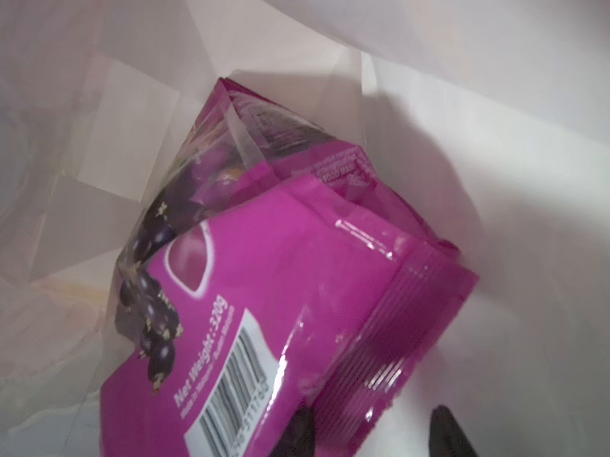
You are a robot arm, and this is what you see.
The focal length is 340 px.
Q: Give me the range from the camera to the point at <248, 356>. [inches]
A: Approximately 4.3 inches
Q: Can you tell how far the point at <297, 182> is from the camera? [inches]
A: Approximately 4.1 inches
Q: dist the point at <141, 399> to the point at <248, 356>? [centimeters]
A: Approximately 5.6 centimeters
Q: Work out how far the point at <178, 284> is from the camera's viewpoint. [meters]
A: Approximately 0.127 meters
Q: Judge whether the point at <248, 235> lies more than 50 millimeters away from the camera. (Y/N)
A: Y
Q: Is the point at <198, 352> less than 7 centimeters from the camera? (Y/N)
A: N
